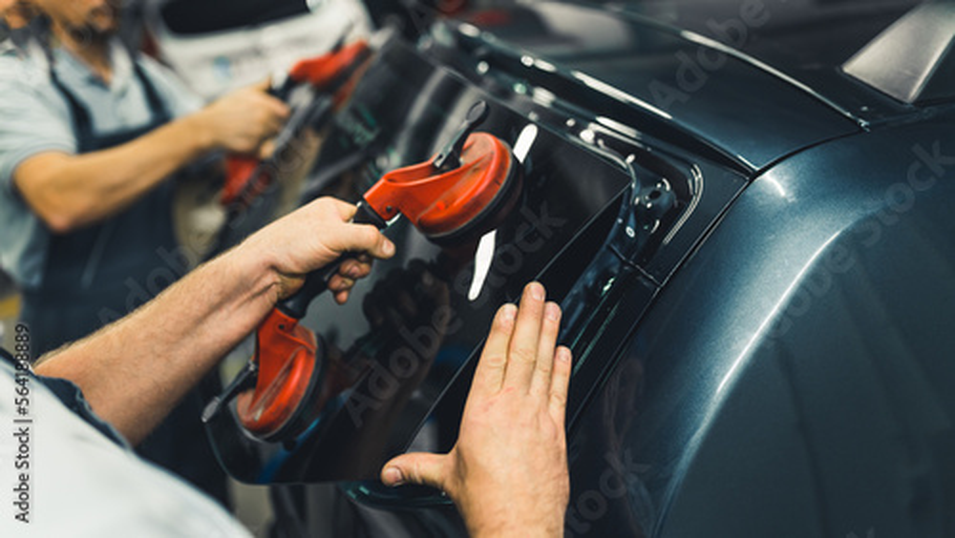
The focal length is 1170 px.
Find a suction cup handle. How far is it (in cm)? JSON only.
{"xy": [325, 271], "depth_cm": 111.2}
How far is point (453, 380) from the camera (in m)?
1.008
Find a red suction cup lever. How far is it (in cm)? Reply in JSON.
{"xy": [392, 197], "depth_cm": 104.7}
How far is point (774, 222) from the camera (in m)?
0.938
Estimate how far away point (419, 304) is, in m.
1.079
